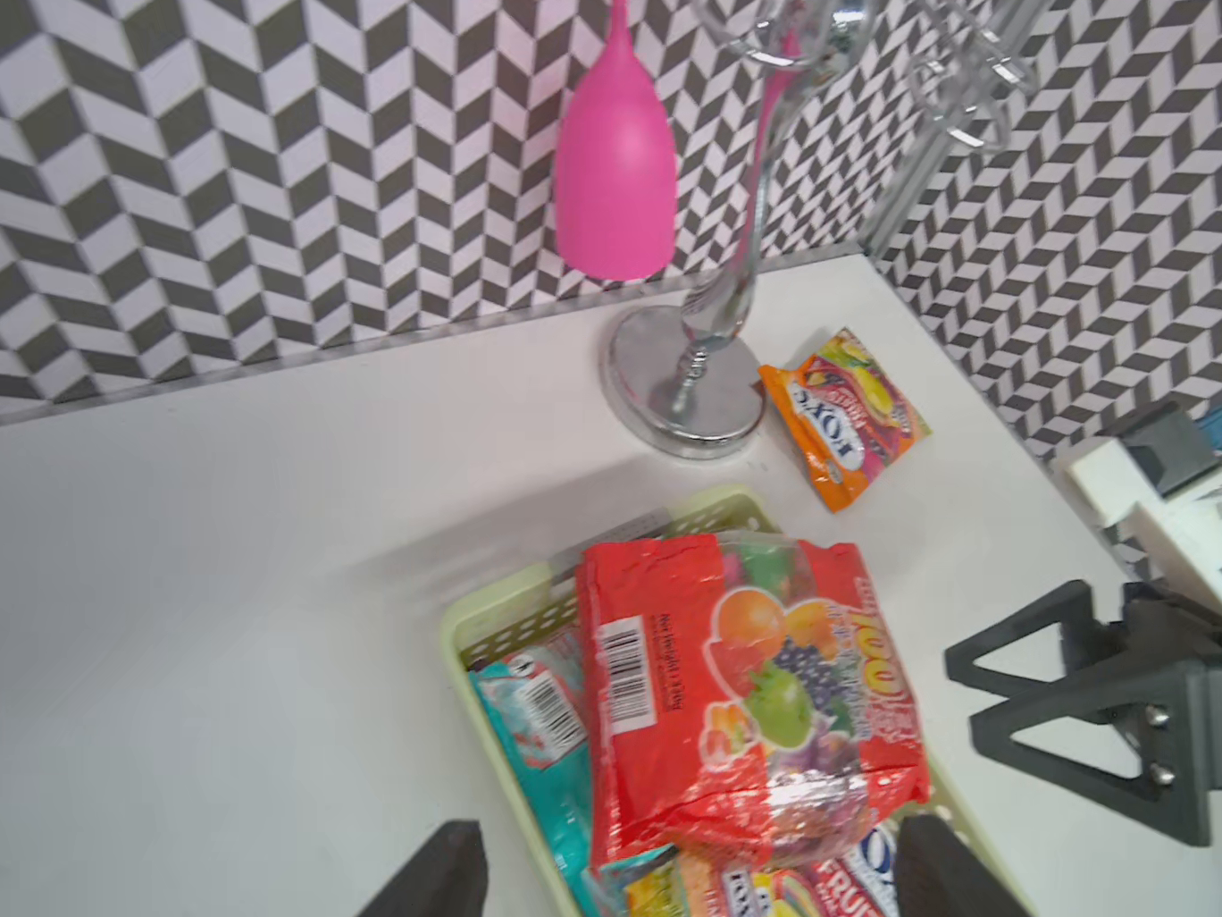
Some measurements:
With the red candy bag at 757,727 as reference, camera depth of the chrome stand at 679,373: farther.
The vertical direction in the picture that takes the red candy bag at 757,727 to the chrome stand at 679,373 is up.
